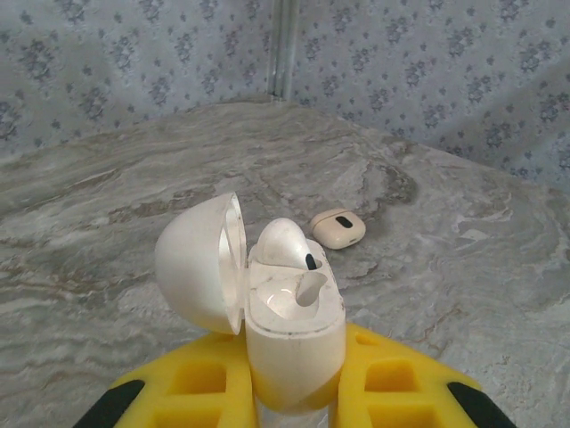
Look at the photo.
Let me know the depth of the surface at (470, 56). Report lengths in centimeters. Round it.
The surface at (470, 56) sits about 58 cm away.
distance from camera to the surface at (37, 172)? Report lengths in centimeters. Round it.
Around 40 cm.
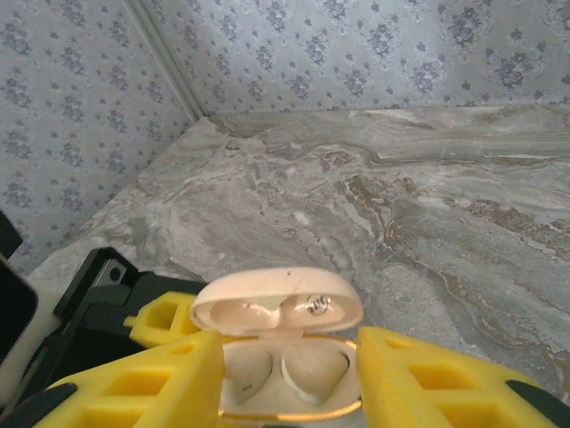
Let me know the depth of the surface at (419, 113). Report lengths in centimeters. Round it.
The surface at (419, 113) sits about 52 cm away.
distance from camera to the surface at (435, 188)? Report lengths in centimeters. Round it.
Around 40 cm.
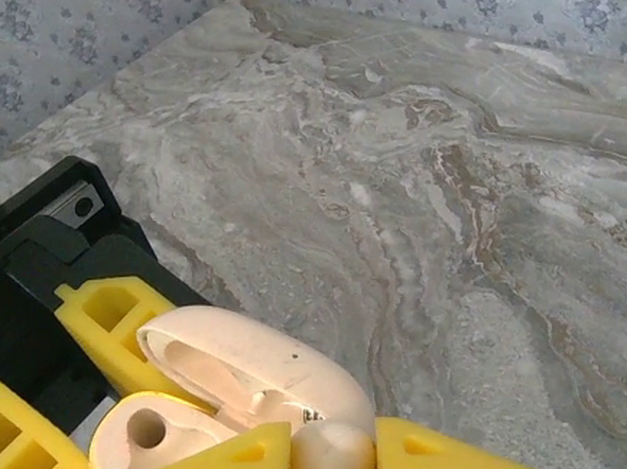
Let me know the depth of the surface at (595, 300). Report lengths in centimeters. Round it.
The surface at (595, 300) sits about 35 cm away.
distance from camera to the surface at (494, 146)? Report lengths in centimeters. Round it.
Around 47 cm.
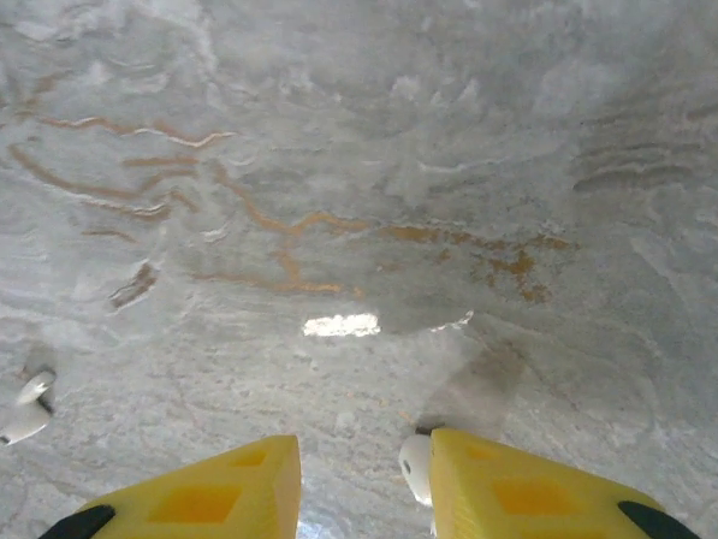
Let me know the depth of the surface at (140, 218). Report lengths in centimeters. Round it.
The surface at (140, 218) sits about 12 cm away.
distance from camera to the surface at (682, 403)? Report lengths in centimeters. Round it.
Around 9 cm.
